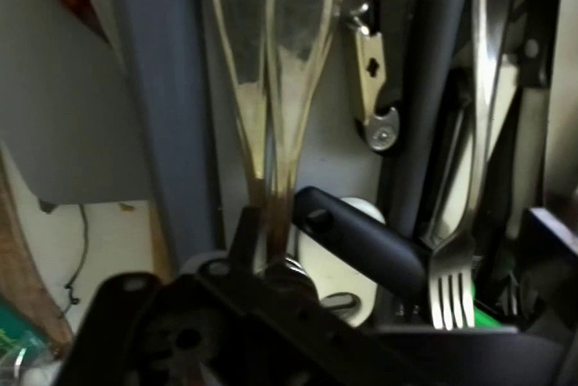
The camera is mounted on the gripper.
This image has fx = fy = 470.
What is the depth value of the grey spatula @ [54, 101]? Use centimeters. 18.6 cm
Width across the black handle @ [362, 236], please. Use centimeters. 2.6 cm
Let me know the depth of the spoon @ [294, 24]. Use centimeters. 17.8 cm
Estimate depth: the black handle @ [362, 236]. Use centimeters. 22.7 cm
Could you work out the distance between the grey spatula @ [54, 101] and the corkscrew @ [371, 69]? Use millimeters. 127 mm
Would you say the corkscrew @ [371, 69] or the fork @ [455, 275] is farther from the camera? the fork
